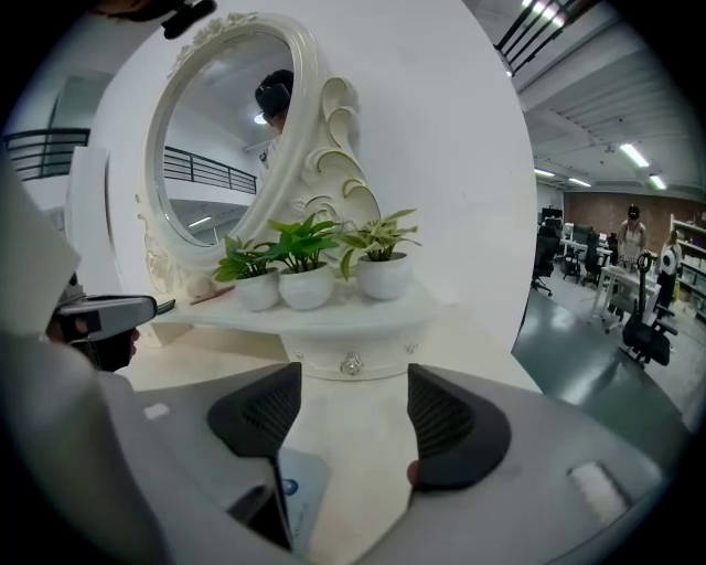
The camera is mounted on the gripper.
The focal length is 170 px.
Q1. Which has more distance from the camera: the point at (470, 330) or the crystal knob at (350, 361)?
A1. The point at (470, 330).

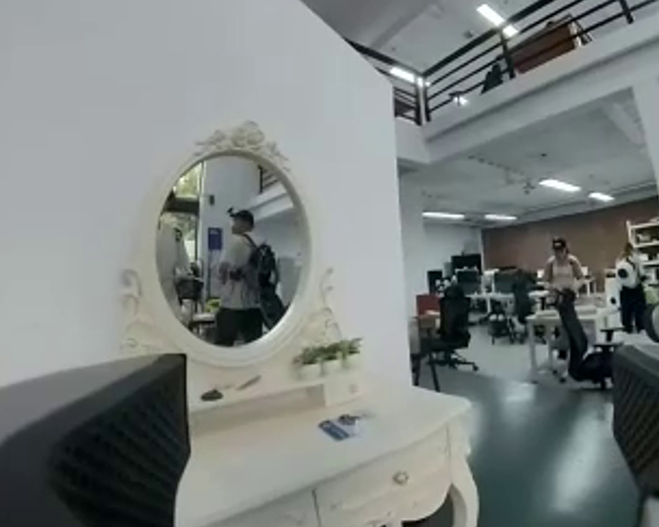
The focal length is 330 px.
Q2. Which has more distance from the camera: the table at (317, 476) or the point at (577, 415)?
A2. The point at (577, 415).

